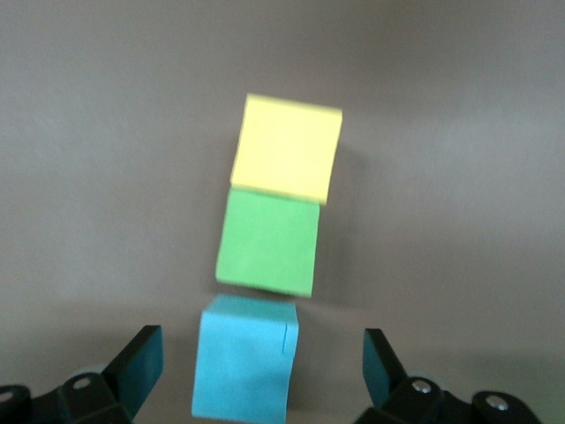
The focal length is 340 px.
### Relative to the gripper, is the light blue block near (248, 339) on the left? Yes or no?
Yes.

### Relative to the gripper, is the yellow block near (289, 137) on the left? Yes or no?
No.

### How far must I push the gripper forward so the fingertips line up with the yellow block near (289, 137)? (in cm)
6.2 cm.

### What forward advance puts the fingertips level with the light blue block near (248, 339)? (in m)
0.031 m.

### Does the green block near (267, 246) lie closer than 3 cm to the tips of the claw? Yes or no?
No.

